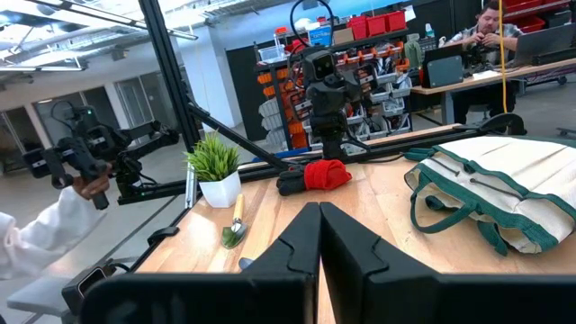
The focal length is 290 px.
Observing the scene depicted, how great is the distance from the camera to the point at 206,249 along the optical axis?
1.622ft

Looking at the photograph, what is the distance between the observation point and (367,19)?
2.098 metres

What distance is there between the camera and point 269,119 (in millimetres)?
2787

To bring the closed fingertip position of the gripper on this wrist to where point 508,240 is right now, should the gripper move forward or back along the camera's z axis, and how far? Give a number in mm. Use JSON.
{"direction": "forward", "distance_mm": 220}

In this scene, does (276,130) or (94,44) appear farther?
(94,44)

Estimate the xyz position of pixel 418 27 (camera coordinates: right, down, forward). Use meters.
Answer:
(1.744, -1.834, 3.910)

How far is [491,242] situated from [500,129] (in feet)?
1.538

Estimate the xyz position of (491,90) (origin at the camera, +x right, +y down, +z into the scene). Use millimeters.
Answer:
(1628, -587, 2329)

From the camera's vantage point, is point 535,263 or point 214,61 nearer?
point 535,263

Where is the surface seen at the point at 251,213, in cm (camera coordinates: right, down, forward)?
(-7.7, 10.2, 59.3)

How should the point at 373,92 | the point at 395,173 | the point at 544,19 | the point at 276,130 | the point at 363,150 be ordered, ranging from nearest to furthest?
the point at 395,173 → the point at 363,150 → the point at 373,92 → the point at 276,130 → the point at 544,19

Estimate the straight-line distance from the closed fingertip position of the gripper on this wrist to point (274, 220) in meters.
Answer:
0.445

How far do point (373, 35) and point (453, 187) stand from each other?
2.013 metres

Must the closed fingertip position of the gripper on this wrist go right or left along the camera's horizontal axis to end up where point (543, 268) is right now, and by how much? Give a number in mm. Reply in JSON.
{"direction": "right", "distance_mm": 254}

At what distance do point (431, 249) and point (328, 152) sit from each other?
402 mm

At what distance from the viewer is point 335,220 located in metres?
0.087

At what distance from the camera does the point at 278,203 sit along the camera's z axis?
0.612m

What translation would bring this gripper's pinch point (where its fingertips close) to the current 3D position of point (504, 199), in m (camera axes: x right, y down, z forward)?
(0.246, 0.024, 0.236)

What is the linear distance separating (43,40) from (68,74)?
53.1cm

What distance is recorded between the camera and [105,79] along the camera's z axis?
479.2 cm

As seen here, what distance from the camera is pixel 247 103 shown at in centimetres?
423.3

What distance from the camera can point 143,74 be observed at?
4849 mm

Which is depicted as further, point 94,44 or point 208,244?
point 94,44

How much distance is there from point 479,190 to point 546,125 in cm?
333.3

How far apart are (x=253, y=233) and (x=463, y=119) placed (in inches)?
99.89

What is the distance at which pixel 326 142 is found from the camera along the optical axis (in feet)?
2.416

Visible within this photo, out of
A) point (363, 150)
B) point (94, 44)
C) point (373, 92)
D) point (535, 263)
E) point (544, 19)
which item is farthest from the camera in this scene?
point (94, 44)
